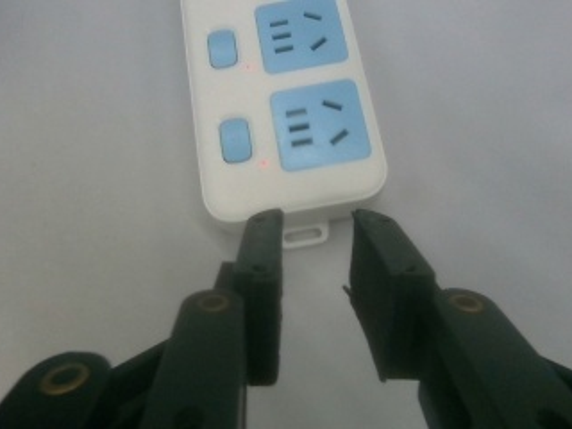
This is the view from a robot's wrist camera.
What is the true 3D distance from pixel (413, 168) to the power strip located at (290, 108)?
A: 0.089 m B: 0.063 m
B: 0.063 m
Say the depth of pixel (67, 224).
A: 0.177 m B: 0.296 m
A: 0.177 m
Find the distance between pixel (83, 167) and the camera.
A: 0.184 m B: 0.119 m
A: 0.184 m
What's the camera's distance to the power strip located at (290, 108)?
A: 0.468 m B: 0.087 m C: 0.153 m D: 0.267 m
C: 0.153 m
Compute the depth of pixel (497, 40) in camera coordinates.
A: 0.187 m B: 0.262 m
A: 0.187 m
